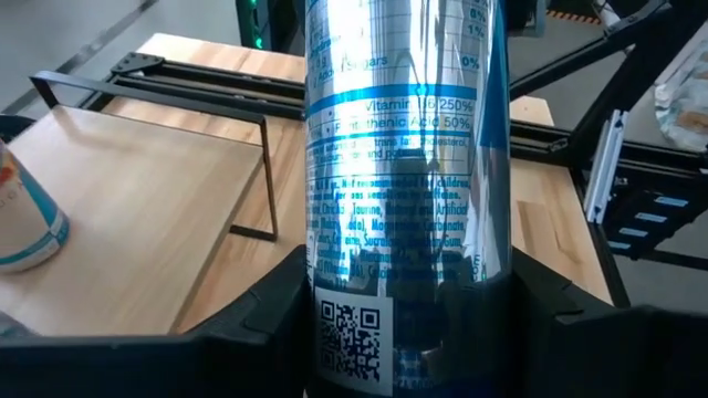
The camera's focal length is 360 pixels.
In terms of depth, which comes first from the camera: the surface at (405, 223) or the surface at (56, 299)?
the surface at (405, 223)
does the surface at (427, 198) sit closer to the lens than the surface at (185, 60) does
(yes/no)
yes
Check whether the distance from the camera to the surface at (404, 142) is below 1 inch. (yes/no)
no
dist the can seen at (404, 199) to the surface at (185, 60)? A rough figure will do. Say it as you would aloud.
twenty-seven inches
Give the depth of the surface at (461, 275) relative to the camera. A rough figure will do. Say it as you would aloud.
three inches
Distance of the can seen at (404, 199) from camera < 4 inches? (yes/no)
yes
